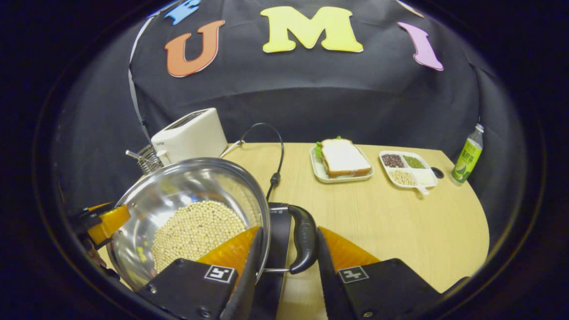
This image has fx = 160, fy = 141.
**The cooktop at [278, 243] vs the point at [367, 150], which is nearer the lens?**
the cooktop at [278, 243]

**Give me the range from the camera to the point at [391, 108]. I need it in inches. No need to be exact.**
20 inches

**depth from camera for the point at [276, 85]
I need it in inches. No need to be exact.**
21 inches

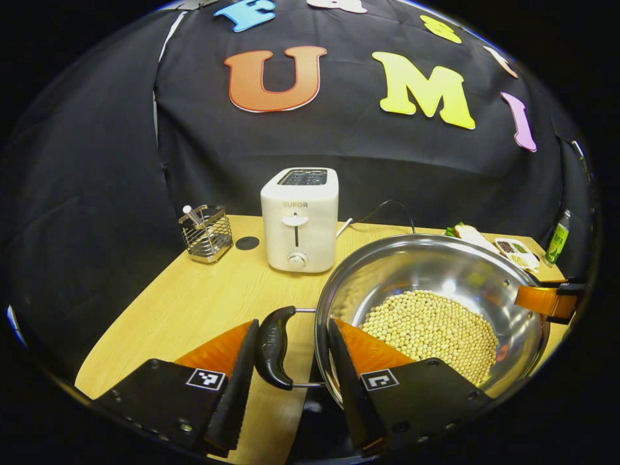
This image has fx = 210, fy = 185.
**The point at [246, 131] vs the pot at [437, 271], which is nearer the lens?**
the pot at [437, 271]

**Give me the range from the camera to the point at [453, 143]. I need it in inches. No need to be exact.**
19 inches

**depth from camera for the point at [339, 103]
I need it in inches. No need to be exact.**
18 inches

